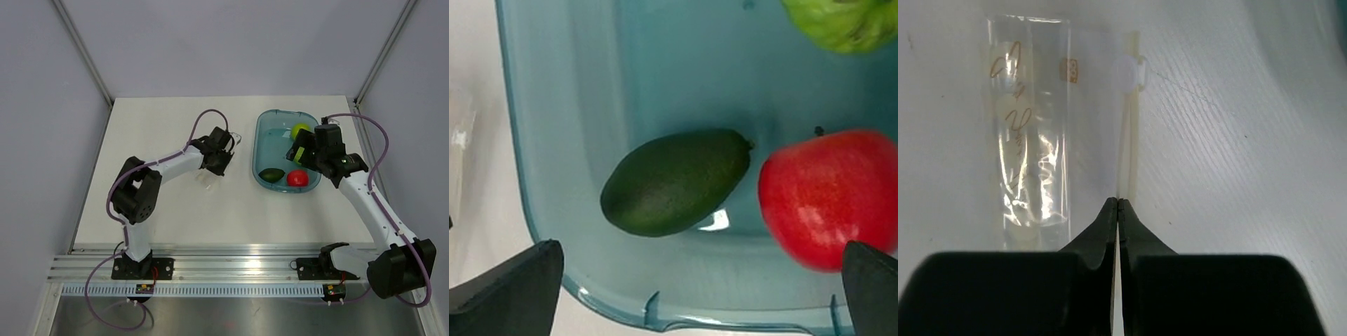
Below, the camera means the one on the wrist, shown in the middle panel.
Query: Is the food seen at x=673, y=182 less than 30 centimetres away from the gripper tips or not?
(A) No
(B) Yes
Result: (B) Yes
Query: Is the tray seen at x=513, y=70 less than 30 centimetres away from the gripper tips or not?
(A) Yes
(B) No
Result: (A) Yes
